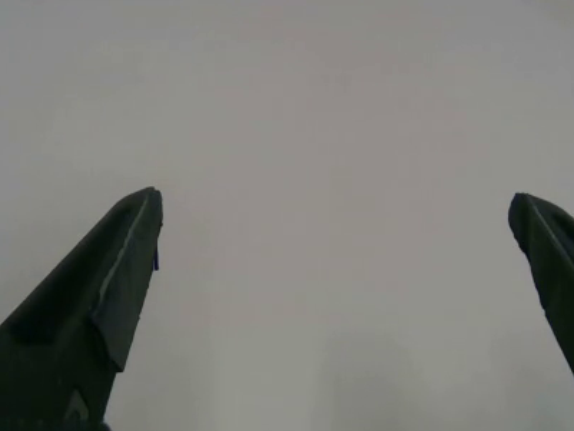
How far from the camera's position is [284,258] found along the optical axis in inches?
13.62

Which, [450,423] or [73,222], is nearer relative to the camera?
[450,423]

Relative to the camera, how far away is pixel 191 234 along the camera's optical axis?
1.179ft

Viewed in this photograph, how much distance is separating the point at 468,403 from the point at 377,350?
2.47 inches

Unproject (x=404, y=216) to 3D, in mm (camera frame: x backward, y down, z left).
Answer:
(-369, 1, -93)

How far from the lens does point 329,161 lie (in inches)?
16.12

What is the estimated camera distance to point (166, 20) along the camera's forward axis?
0.564 m

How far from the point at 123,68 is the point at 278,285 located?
1.037 feet

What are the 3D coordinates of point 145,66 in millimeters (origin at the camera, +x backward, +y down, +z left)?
(-502, -159, 151)

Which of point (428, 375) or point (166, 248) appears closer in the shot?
point (428, 375)

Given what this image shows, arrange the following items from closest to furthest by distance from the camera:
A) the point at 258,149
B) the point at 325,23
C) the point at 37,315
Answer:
the point at 37,315 < the point at 258,149 < the point at 325,23

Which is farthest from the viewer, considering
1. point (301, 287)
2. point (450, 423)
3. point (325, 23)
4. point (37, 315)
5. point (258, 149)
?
point (325, 23)

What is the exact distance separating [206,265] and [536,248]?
0.863 ft

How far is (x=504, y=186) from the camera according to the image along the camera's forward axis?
0.389 meters

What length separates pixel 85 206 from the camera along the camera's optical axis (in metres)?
0.377

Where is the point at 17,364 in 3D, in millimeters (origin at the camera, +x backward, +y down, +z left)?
(-70, 22, 40)

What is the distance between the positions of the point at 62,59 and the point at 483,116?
44.5cm

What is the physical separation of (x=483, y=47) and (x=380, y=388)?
41.5 centimetres

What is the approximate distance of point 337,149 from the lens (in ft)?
1.373

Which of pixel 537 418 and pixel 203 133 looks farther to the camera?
pixel 203 133

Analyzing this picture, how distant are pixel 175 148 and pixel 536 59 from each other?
1.322ft

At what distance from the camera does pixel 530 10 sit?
0.575 m

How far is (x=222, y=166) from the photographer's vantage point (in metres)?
0.405
